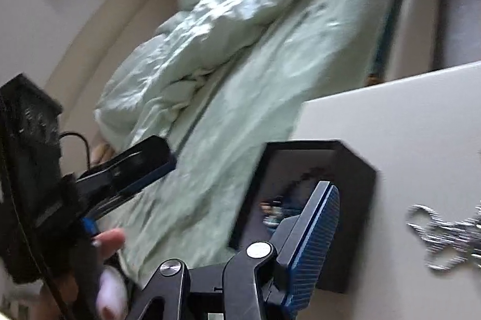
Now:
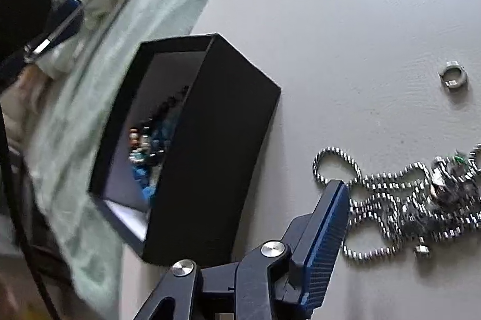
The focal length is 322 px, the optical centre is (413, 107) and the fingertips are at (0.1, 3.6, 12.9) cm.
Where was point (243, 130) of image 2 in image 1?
[357, 199]
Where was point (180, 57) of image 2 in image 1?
[299, 153]
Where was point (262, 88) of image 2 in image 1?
[368, 171]
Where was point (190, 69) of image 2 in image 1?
[307, 161]
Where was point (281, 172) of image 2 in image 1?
[384, 225]
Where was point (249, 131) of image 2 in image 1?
[361, 200]
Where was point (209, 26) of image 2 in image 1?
[309, 127]
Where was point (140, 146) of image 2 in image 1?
[273, 214]
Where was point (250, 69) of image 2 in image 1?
[360, 160]
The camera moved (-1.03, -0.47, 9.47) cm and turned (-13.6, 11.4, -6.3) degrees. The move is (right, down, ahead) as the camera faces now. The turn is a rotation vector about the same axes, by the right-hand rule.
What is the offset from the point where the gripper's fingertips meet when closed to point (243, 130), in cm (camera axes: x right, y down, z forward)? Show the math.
In image 1: (357, 199)
Lens distortion: too large to triangulate
Depth by eye ≈ 15.5 cm
Right of the camera ≈ -9.1 cm
Down from the camera ≈ 1.3 cm
Offset = (right, down, depth) − fingertips = (-9.1, 1.3, 15.5) − (0.1, 3.6, 12.9) = (-9.2, -2.3, 2.6) cm
Between the fingers? no
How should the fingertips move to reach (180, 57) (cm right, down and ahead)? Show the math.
In image 1: (299, 153)
Lens distortion: too large to triangulate
Depth by eye ≈ 16.2 cm
Right of the camera ≈ -14.7 cm
Down from the camera ≈ -3.1 cm
Offset = (right, down, depth) − fingertips = (-14.7, -3.1, 16.2) − (0.1, 3.6, 12.9) = (-14.8, -6.7, 3.3) cm
Between the fingers? no
